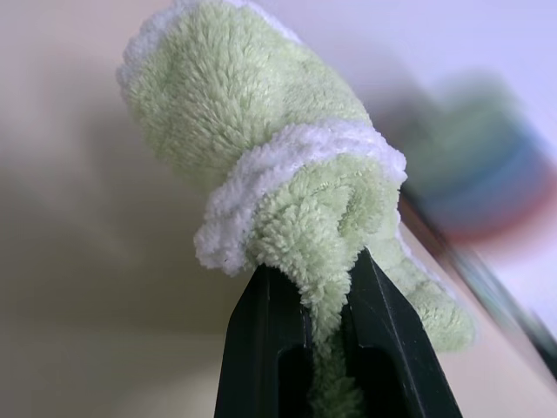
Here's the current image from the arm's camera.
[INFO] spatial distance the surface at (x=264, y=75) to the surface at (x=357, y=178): 0.036 m
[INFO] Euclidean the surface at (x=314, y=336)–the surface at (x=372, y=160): 0.039 m
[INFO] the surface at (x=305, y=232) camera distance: 0.064 m
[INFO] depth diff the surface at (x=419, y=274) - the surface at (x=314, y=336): 0.058 m
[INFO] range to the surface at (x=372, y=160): 0.075 m
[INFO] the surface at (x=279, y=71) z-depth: 0.089 m
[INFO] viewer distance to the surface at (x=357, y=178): 0.074 m
